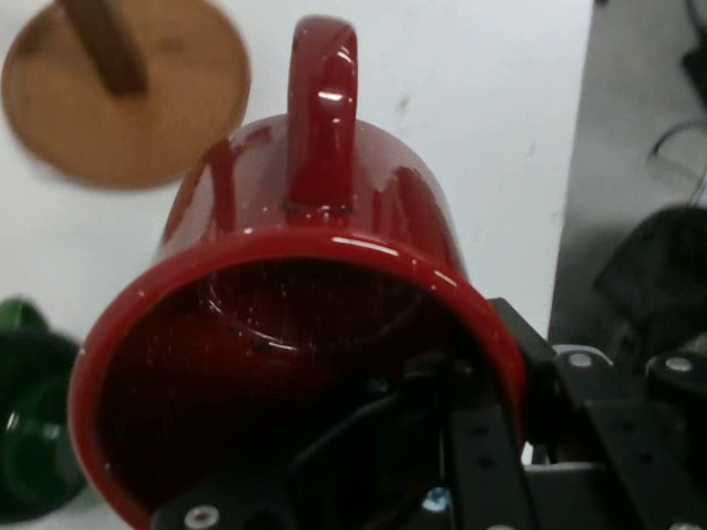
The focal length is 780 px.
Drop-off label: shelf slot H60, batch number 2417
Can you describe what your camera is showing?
A glossy red mug is tipped with its open rim towards the camera at the black gripper, above a white table with a round wooden object and a green mug nearby.
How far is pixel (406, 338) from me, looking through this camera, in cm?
The depth is 22.8 cm.
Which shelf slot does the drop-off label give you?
The label gives shelf slot H60.
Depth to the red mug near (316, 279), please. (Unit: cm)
22.3 cm, roughly.
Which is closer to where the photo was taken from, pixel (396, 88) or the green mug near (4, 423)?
The green mug near (4, 423).
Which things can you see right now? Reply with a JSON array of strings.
["red mug", "green mug", "round wooden object with an upright post", "white table", "black gripper", "dark object on the floor"]
